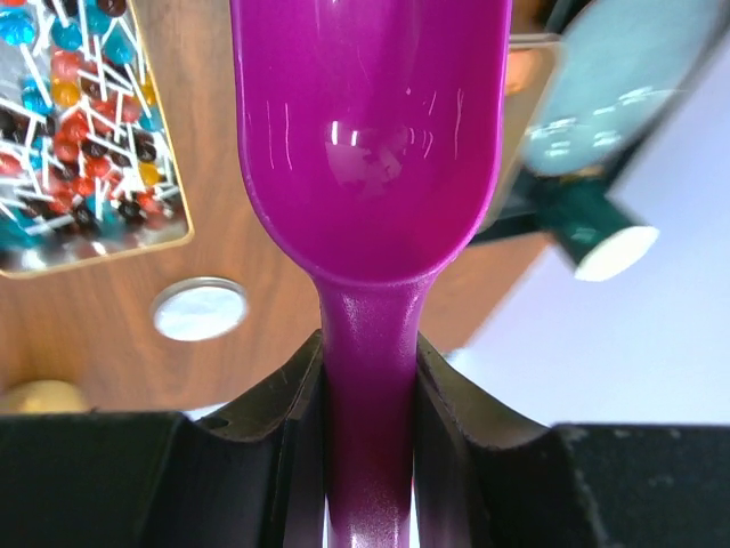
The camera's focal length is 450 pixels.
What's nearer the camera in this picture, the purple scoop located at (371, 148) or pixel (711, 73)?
The purple scoop located at (371, 148), I think.
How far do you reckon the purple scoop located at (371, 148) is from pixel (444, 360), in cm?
~5.3 centimetres
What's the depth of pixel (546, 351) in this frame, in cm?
About 69.2 centimetres from the camera.
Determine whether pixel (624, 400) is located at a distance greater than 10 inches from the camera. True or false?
True
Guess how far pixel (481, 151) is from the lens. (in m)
Approximately 0.097 metres.
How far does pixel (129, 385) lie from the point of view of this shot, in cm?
About 49.5 centimetres.
